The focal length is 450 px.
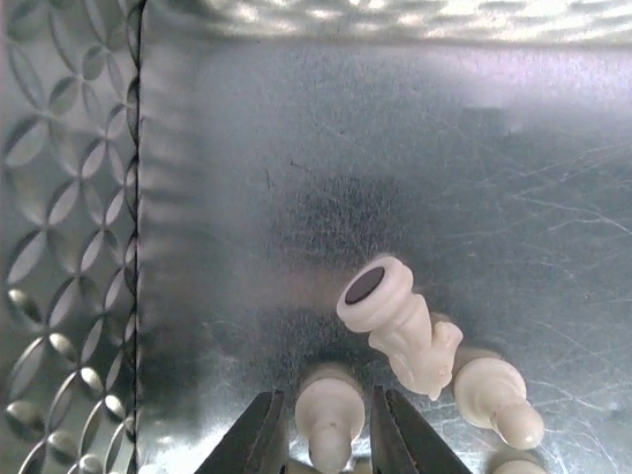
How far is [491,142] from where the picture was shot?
103mm

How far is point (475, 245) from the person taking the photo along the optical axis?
0.339 feet

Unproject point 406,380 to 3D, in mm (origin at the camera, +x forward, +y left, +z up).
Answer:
(98, -20, -32)

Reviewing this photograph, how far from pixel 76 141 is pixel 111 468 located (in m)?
0.069

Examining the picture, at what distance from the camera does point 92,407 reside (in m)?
0.089

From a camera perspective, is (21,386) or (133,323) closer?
(21,386)

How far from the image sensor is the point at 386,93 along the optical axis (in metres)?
0.105

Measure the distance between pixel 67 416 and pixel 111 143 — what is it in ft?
0.175

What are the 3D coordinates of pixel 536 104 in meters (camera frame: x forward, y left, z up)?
(0.102, -0.051, 0.030)

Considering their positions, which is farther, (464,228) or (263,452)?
(464,228)

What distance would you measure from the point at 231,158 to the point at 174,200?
1.6 cm

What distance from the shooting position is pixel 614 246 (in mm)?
102

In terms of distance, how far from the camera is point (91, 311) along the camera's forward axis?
0.088 m

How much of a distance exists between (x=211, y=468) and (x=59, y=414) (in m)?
0.035

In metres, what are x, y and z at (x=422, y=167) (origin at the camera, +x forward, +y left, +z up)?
(0.104, -0.025, 0.016)

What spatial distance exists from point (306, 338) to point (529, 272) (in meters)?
0.054

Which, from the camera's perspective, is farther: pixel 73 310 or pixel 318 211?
pixel 318 211

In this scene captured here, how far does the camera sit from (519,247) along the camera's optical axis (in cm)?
10.3

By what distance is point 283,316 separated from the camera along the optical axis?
0.347 ft

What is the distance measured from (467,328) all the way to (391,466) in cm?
4.2

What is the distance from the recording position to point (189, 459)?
10.7cm
